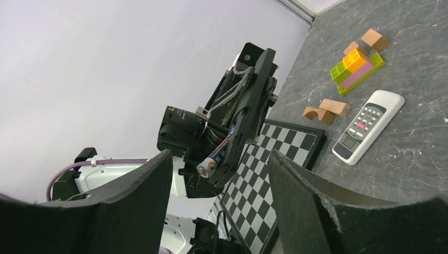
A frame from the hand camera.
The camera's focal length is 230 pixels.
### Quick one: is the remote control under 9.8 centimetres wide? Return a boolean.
true

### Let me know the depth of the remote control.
about 36.4 centimetres

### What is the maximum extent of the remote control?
about 13.3 centimetres

